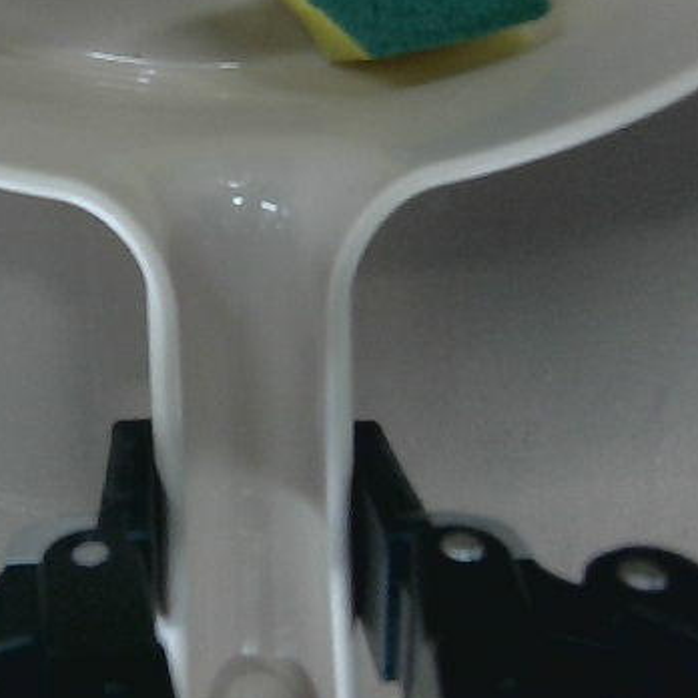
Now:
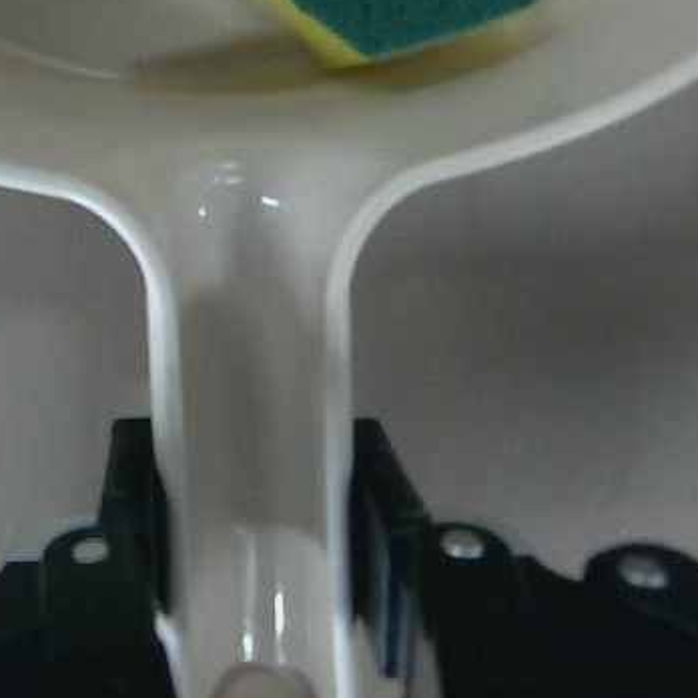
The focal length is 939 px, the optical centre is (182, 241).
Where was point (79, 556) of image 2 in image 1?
on the gripper
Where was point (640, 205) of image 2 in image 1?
[689, 116]
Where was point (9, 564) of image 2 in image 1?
on the gripper
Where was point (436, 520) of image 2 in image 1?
on the gripper
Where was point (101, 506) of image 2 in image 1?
on the gripper
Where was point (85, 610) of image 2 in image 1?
on the gripper
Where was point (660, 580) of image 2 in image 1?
on the gripper
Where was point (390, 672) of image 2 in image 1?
on the gripper
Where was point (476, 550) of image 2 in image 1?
on the gripper
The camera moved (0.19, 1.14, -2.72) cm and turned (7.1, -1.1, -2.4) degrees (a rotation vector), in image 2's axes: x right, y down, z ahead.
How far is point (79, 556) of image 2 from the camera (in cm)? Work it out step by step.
Match in image 1: it moves with the camera, so can't triangulate
Depth by eye ≈ 10.9 cm
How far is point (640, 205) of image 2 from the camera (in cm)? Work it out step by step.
Match in image 1: (689, 116)
Lens distortion: small
With the camera's turn undone = (689, 116) rotated by (-7.1, 1.1, 2.4) degrees = (711, 254)
Shift in x = 711 − 640 = 71 px
Pixels from centre = 711 − 182 = 529 px
Depth = (focal length × move right − pixels from centre × move ahead) / shift = (939 × 0.19 − 529 × (-2.72)) / 71 = (178.41 − (-1438.88)) / 71 = 1617.29 / 71 = 22.8 cm
